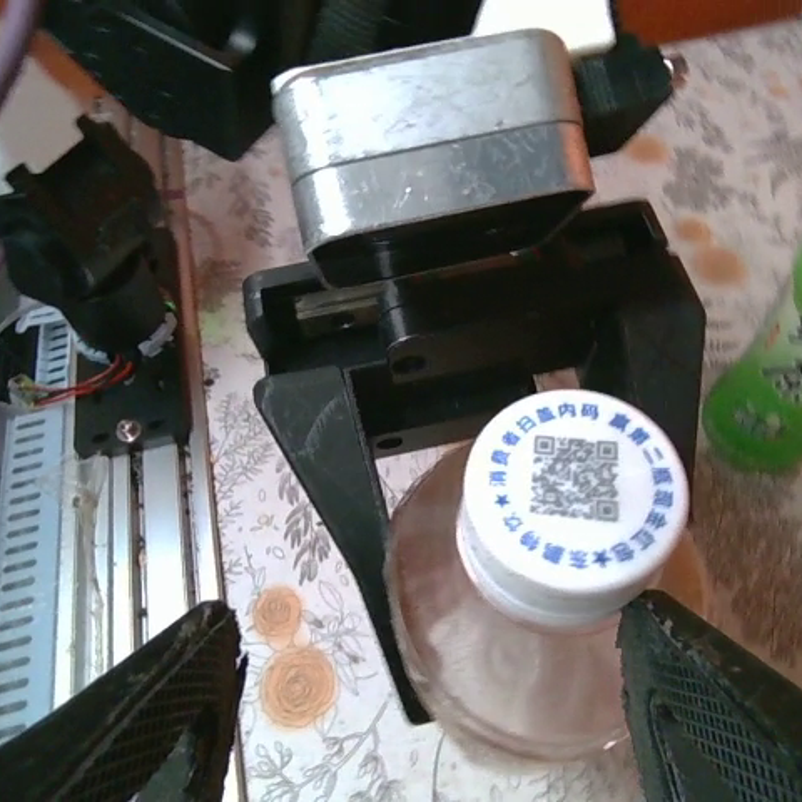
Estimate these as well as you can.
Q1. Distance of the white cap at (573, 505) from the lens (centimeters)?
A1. Depth: 8.1 cm.

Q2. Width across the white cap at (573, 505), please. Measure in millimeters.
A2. Around 27 mm across.

